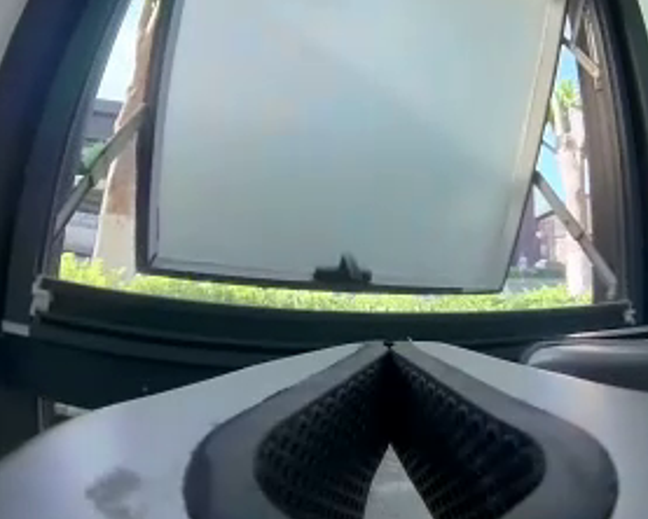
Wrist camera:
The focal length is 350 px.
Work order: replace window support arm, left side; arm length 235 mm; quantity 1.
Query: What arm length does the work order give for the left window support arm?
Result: The work order gives an arm length of 235 mm.
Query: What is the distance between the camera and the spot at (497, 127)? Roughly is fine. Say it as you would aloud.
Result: sixty-seven centimetres
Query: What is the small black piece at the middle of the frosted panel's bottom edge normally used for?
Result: It is normally used as a handle or latch for opening and closing the window.
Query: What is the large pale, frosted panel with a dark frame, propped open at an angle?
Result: A window pane
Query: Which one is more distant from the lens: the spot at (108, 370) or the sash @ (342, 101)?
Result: the sash @ (342, 101)
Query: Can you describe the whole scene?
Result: A gripper with two dark, textured fingers is in front of an open window with a dark frame and a frosted pane. Through the gaps around the pane there are bright green plants, tree trunks, parts of buildings and some sky. It looks like a sunny day outside.
